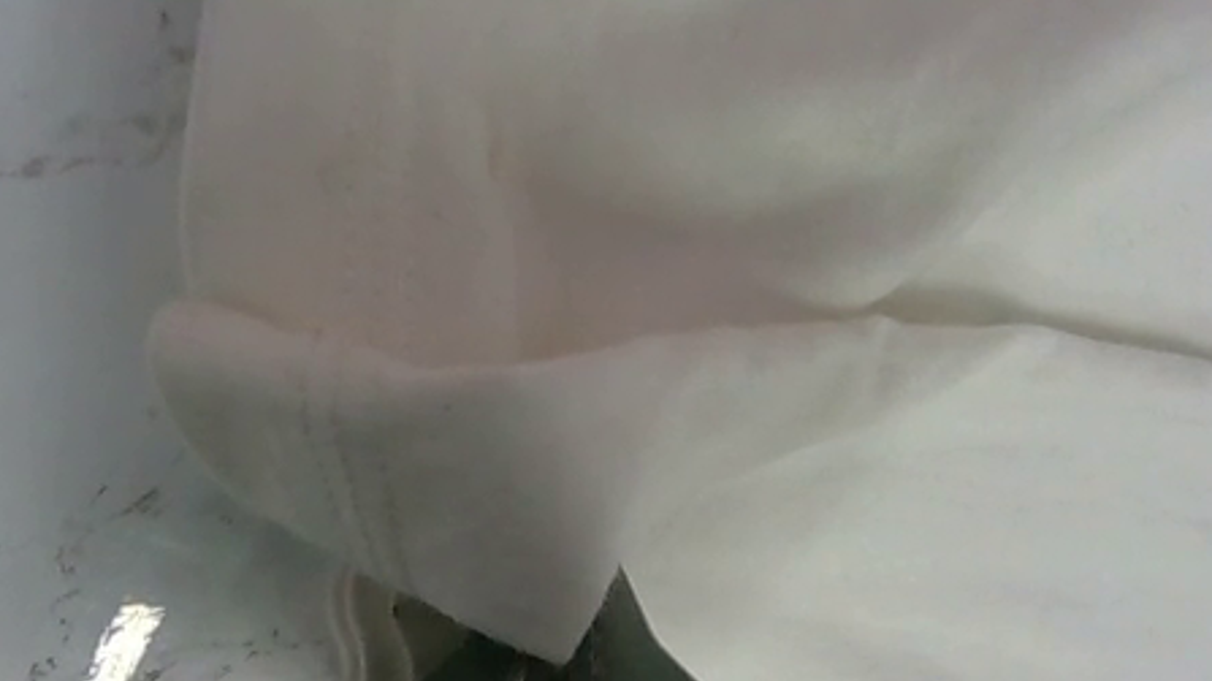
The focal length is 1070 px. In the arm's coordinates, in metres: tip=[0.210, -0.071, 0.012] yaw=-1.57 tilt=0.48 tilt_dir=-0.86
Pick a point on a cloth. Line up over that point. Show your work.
Cloth: at (855, 218)
Where the gripper would land: (546, 557)
Error right in the picture ≈ 0.042 m
Error up in the picture ≈ 0.046 m
Picture right, in the arm's axes = (cos(yaw), sin(yaw)) = (cos(-1.57), sin(-1.57)) = (0.001, -1.000)
Picture up, in the arm's axes = (-sin(yaw), cos(yaw)) = (1.000, 0.001)
Move = error right × picture right + error up × picture up = 0.042 × (0.001, -1.000) + 0.046 × (1.000, 0.001) = (0.046, -0.042) m
Goal = tip + move = (0.210, -0.071) + (0.046, -0.042) = (0.256, -0.113) m
Distance to move = √(0.046² + (-0.042)²) = 0.062 m
Lined up to begin with (within 0.02 m)? 0.062 ≥ 0.02, so no
